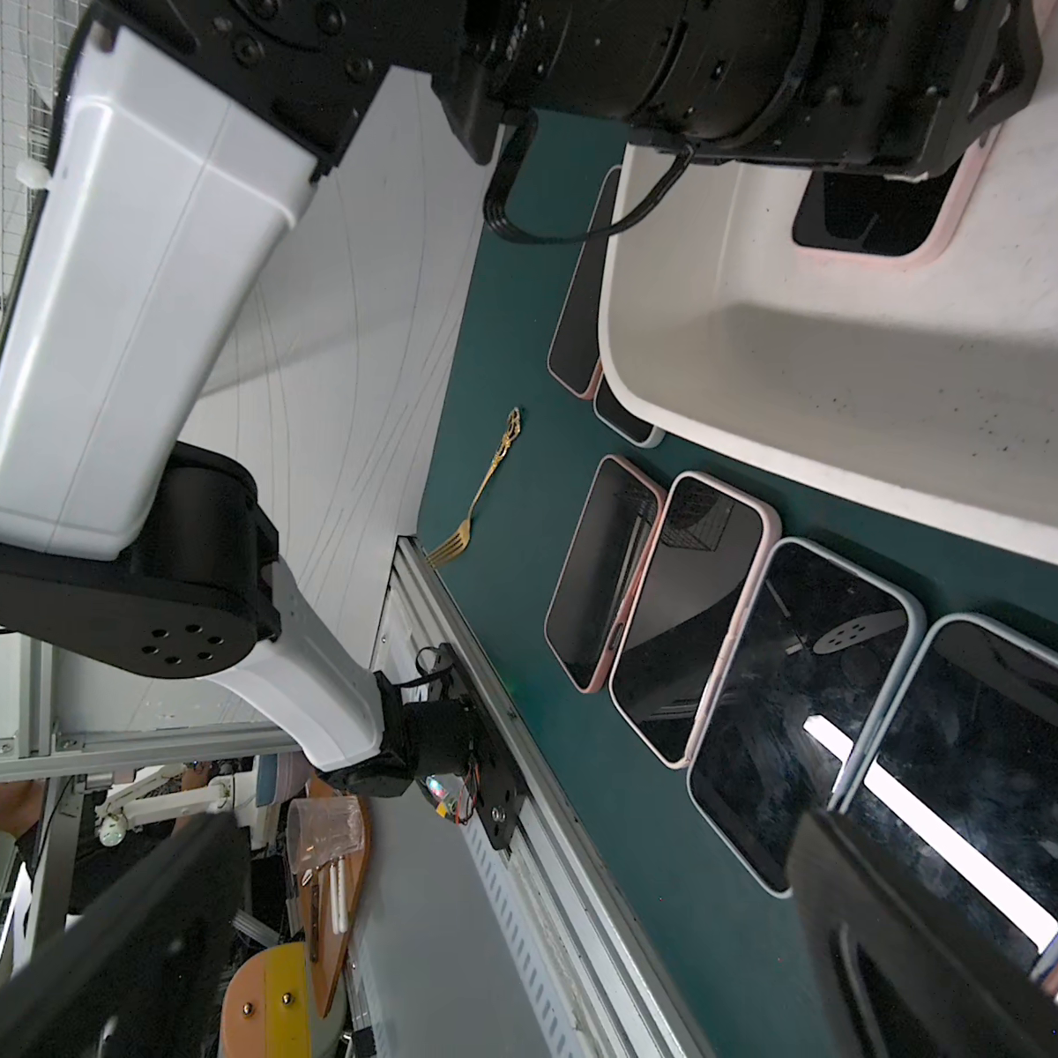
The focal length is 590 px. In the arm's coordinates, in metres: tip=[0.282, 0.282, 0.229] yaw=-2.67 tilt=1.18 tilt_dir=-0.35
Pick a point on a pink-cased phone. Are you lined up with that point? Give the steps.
Pink-cased phone: pixel (753, 504)
Where the gripper would land if lowered straight down: (1045, 779)
Offset right in the picture ≈ -0.095 m
Offset up in the picture ≈ 0.116 m
Picture right, in the arm's axes = (cos(yaw), sin(yaw)) = (cos(-2.67), sin(-2.67)) = (-0.891, -0.454)
Picture up, in the arm's axes = (-sin(yaw), cos(yaw)) = (0.454, -0.891)
Move = offset right × picture right + offset up × picture up = -0.095 × (-0.891, -0.454) + 0.116 × (0.454, -0.891) = (0.137, -0.060) m
Goal = tip + move = (0.282, 0.282) + (0.137, -0.060) = (0.419, 0.222) m
Distance to move = √(0.137² + (-0.060)²) = 0.150 m
Lined up (within 0.02 m)? 0.150 ≥ 0.02, so no
